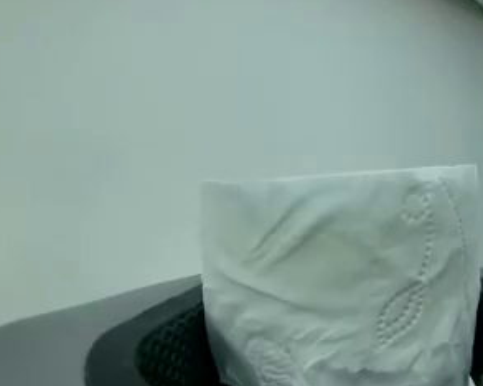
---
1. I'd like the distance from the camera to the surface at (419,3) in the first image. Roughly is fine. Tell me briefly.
Approximately 43 in.
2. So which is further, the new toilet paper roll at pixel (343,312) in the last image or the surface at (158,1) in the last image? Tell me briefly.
The surface at (158,1) in the last image.
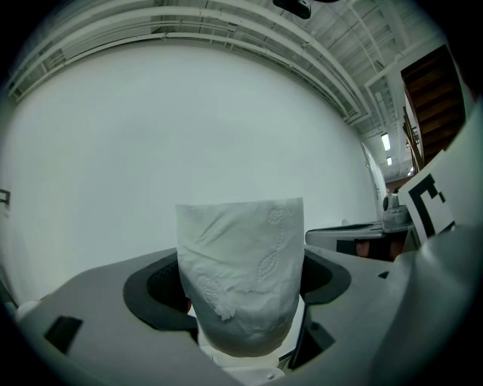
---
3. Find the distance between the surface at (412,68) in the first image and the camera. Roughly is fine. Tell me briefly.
Looks like 42 in.
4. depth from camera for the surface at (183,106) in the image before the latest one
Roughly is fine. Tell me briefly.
About 39 in.
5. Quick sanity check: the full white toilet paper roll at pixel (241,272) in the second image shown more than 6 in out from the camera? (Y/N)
N
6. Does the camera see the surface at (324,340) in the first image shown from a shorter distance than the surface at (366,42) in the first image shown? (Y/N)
Y
